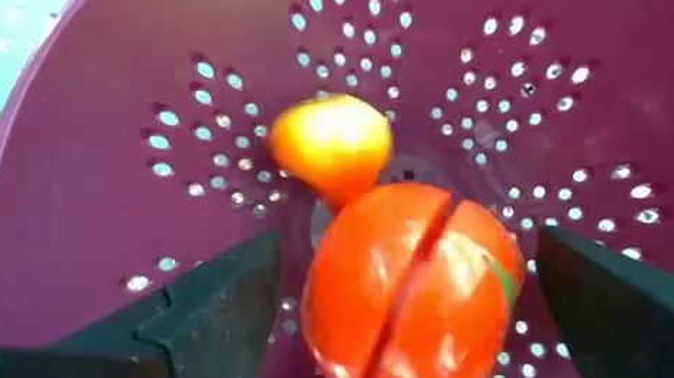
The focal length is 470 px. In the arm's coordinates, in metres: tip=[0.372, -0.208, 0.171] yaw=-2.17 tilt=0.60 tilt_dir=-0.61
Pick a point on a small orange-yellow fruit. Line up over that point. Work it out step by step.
Small orange-yellow fruit: pixel (333, 145)
Going straight down, the gripper lands at: (422, 252)
Offset right in the picture ≈ -0.022 m
Offset up in the picture ≈ 0.029 m
Picture right, in the arm's axes = (cos(yaw), sin(yaw)) = (cos(-2.17), sin(-2.17)) = (-0.564, -0.826)
Picture up, in the arm's axes = (-sin(yaw), cos(yaw)) = (0.826, -0.564)
Move = offset right × picture right + offset up × picture up = -0.022 × (-0.564, -0.826) + 0.029 × (0.826, -0.564) = (0.036, 0.002) m
Goal = tip + move = (0.372, -0.208) + (0.036, 0.002) = (0.408, -0.206) m
Length of the move = √(0.036² + 0.002²) = 0.036 m
Lined up to begin with (within 0.02 m)? 0.036 ≥ 0.02, so no
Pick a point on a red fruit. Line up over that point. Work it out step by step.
Red fruit: pixel (408, 297)
Going straight down, the gripper lands at: (422, 252)
Offset right in the picture ≈ -0.005 m
Offset up in the picture ≈ -0.009 m
Picture right, in the arm's axes = (cos(yaw), sin(yaw)) = (cos(-2.17), sin(-2.17)) = (-0.564, -0.826)
Picture up, in the arm's axes = (-sin(yaw), cos(yaw)) = (0.826, -0.564)
Move = offset right × picture right + offset up × picture up = -0.005 × (-0.564, -0.826) + (-0.009) × (0.826, -0.564) = (-0.005, 0.009) m
Goal = tip + move = (0.372, -0.208) + (-0.005, 0.009) = (0.367, -0.199) m
Length of the move = √((-0.005)² + 0.009²) = 0.010 m
Lined up to begin with (within 0.02 m)? 0.010 < 0.02, so yes
